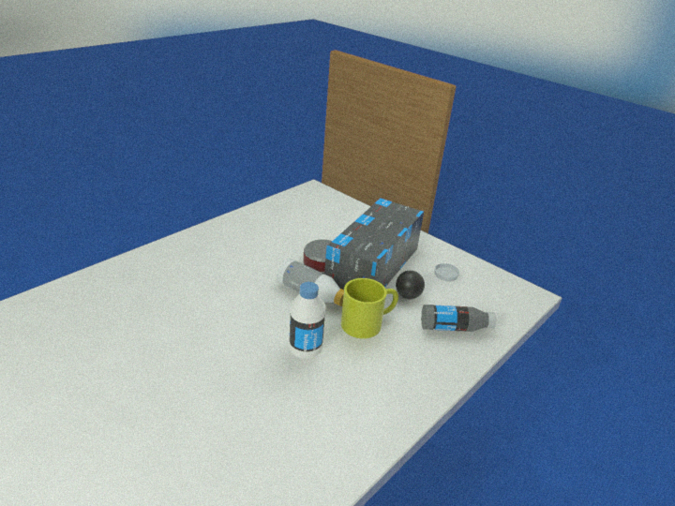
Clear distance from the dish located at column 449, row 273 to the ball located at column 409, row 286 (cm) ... 7.1
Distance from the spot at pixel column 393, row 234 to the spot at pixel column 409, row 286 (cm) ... 11.4
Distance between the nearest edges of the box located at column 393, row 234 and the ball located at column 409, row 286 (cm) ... 2.2
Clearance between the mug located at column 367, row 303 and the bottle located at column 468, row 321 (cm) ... 4.8
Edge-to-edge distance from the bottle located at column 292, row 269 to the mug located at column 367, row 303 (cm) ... 1.3
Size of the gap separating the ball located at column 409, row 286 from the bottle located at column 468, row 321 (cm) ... 4.1
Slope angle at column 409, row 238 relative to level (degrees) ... 90
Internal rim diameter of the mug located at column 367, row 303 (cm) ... 6.7
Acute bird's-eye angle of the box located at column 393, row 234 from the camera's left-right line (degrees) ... 62
